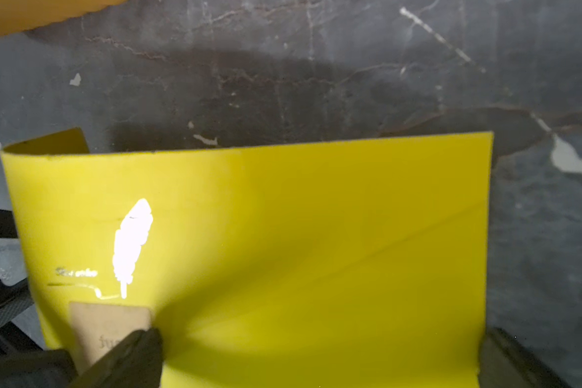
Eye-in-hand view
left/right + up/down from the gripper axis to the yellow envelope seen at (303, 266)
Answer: left by 0.5 centimetres; up by 2.1 centimetres
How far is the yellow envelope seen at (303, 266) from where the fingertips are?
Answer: 2.3 centimetres
